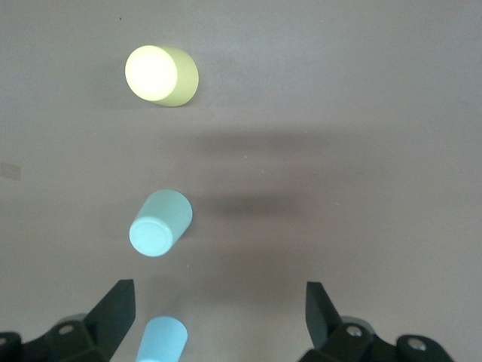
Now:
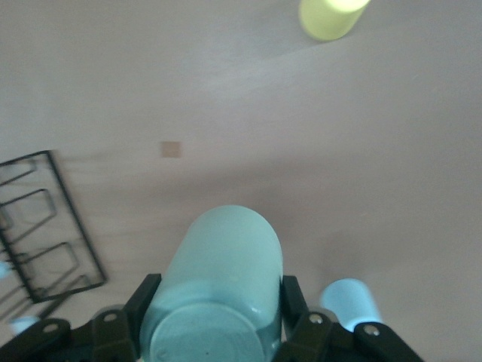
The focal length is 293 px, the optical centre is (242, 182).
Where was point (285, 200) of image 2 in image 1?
[117, 239]
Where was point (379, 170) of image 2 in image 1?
[205, 231]
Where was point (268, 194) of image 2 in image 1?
[102, 230]
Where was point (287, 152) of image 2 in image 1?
[121, 197]
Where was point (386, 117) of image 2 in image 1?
[215, 185]
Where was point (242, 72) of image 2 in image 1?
[83, 116]
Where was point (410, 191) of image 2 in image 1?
[231, 254]
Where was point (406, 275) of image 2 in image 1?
[222, 323]
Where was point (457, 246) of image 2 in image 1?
[269, 307]
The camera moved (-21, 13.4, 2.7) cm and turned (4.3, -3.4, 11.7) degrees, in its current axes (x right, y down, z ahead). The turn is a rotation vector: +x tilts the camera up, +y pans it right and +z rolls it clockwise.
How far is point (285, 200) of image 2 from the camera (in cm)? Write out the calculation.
In image 1: (117, 239)
Lens distortion: small
With the camera's turn undone = (117, 239) rotated by (-4.3, 3.4, -11.7) degrees = (151, 283)
Parallax in x = 151 - 285 = -134 px
Pixels from centre = 151 - 242 = -91 px
Depth = (focal length * move right - pixels from centre * move ahead) / parallax = (293 * (-21) - (-91) * 2.7) / (-134) = (-6153 - (-245.7)) / (-134) = -5907.3 / (-134) = 44.1 cm
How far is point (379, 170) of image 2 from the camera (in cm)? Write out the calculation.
In image 1: (205, 231)
Lens distortion: small
With the camera's turn undone = (205, 231) rotated by (-4.3, 3.4, -11.7) degrees = (235, 258)
Parallax in x = 235 - 379 = -144 px
Pixels from centre = 235 - 242 = -7 px
Depth = (focal length * move right - pixels from centre * move ahead) / parallax = (293 * (-21) - (-7) * 2.7) / (-144) = (-6153 - (-18.9)) / (-144) = -6134.1 / (-144) = 42.6 cm
